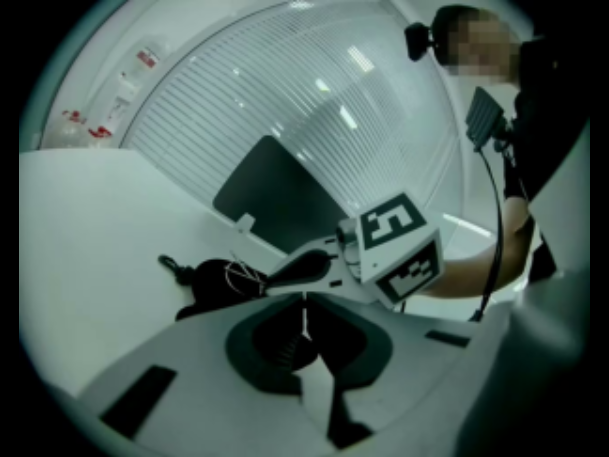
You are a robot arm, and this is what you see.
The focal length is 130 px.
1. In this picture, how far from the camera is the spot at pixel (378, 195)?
503 mm
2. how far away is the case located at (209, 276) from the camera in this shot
141 mm
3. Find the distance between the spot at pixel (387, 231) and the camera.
89 mm
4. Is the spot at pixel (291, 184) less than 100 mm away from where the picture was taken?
no
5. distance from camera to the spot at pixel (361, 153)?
408 mm
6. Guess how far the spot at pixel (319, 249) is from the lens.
163 mm
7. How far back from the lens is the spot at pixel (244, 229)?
344 mm
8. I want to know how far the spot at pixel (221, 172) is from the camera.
297 mm
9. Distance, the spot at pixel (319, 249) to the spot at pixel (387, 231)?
88 mm
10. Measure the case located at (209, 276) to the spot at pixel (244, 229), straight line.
214 mm
